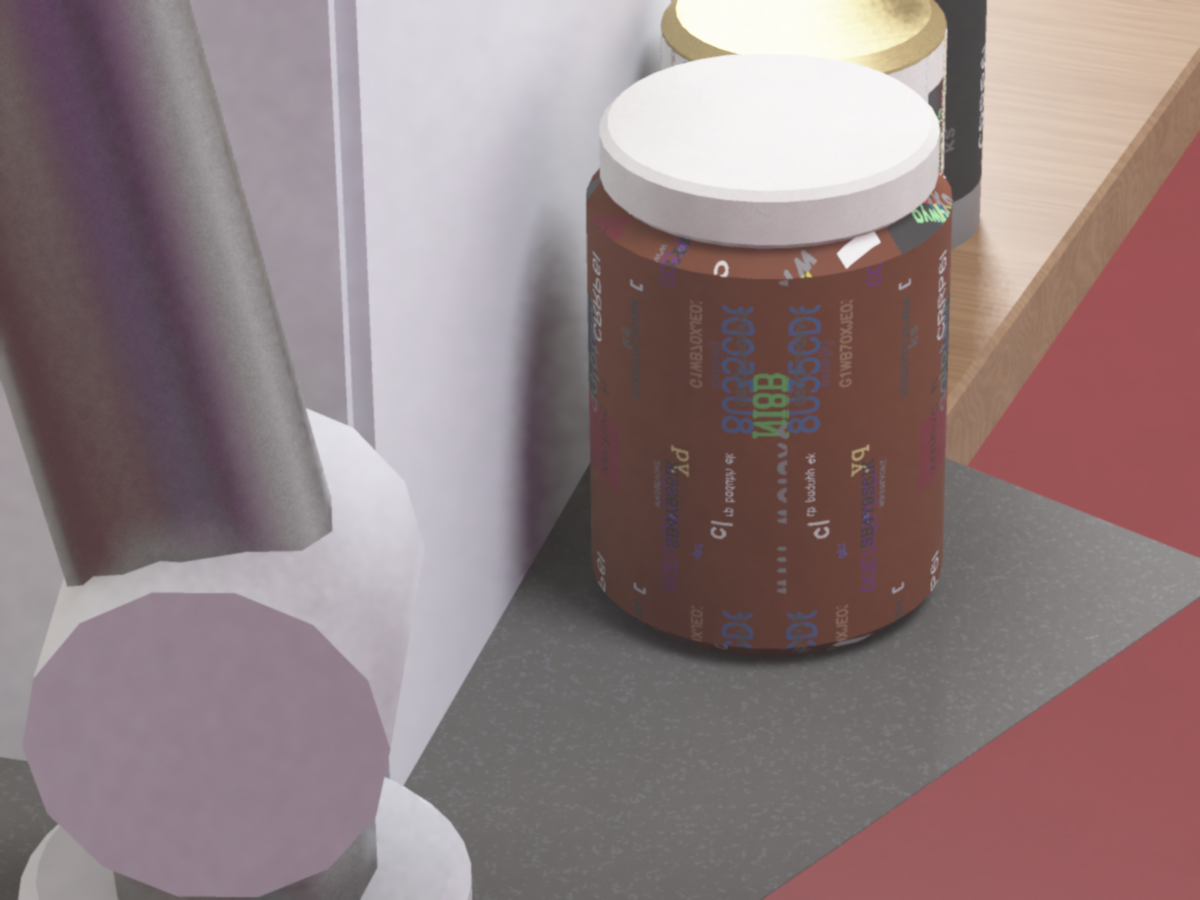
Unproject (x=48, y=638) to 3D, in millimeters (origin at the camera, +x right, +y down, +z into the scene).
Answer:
(-110, 38, 893)

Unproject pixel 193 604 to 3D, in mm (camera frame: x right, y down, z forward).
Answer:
(-79, 30, 872)

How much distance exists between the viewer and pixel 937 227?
1051mm

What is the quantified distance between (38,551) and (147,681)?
14.6cm

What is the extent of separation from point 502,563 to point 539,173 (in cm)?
9.6

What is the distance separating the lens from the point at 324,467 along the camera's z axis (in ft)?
3.031

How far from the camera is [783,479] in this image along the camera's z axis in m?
1.056

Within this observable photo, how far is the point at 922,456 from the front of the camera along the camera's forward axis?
107.5cm

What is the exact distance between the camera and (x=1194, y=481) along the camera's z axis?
282.0 cm

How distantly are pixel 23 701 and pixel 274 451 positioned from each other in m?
0.184

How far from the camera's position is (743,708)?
1067 millimetres

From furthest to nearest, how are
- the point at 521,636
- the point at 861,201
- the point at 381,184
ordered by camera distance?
the point at 521,636
the point at 861,201
the point at 381,184

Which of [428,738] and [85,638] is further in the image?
[428,738]

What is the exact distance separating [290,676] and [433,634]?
0.171 meters

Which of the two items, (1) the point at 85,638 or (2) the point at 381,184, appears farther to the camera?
(2) the point at 381,184

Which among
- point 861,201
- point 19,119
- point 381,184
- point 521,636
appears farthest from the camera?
point 521,636

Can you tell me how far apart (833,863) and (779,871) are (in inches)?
57.40

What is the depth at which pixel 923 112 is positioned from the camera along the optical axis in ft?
3.480

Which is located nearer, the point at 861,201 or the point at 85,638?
the point at 85,638

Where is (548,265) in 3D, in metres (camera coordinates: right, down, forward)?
(-0.013, -0.046, 1.108)

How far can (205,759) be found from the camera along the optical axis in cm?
89.0

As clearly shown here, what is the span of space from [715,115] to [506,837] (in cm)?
18.0

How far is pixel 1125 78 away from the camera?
1379 millimetres
